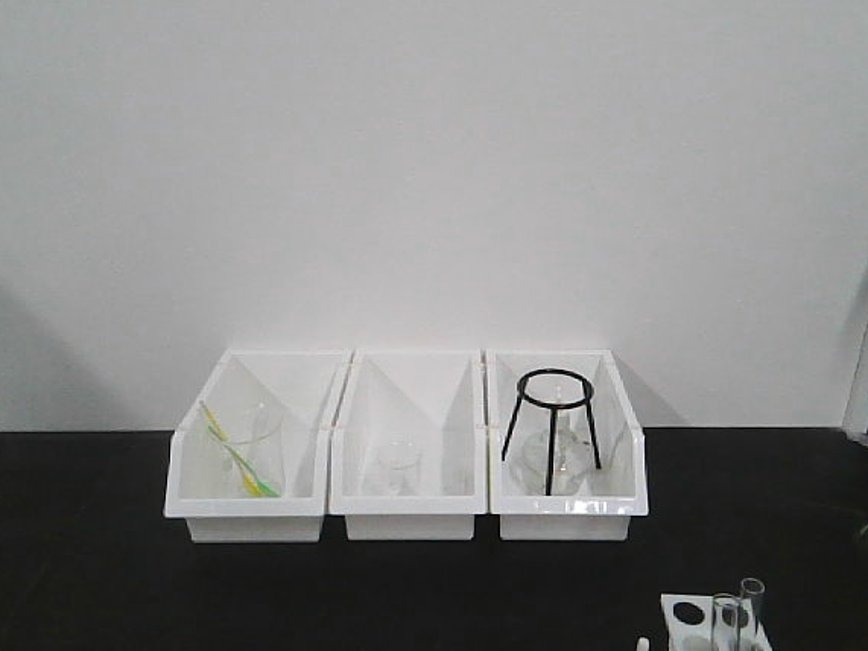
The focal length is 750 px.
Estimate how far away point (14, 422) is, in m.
0.951
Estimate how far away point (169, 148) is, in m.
0.822
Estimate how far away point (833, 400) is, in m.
0.949
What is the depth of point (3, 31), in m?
0.760
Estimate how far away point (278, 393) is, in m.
0.922
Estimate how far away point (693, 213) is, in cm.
85.0
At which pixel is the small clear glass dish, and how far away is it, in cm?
(395, 469), 85.4 cm
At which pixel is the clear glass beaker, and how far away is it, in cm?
(250, 428), 92.8 cm
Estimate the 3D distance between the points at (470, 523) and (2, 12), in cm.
69.8
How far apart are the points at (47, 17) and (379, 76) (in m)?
0.337
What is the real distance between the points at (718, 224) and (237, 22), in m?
0.565
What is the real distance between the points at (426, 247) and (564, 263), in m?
0.162
